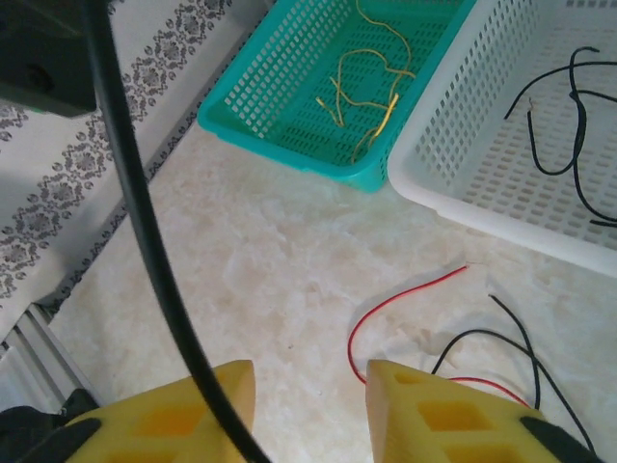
[request] Which one is deeper in the image, point (402, 295) or point (54, 120)?
A) point (54, 120)
B) point (402, 295)
[reply] A) point (54, 120)
[request] Which one is deeper in the image, point (438, 235) or point (181, 122)?
A) point (181, 122)
B) point (438, 235)
[reply] A) point (181, 122)
[request] Which one is deeper in the image, point (291, 427) or point (254, 269)?
A) point (254, 269)
B) point (291, 427)
[reply] A) point (254, 269)
[request] So how far away from us is point (260, 369) in this picture?
A) 170.6 centimetres
B) 84.2 centimetres
C) 41.5 centimetres
D) 345.9 centimetres
[reply] C) 41.5 centimetres
[request] Distance, point (254, 269) to point (438, 235)?
A) 31.6 centimetres
B) 22.0 centimetres
C) 45.2 centimetres
[reply] B) 22.0 centimetres
